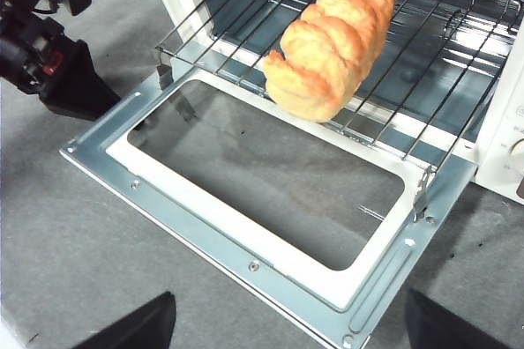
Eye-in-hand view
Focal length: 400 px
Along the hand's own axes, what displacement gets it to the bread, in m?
0.025 right, 0.076 up, 0.156 forward
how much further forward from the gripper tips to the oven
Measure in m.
0.202
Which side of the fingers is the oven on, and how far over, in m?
0.024 right
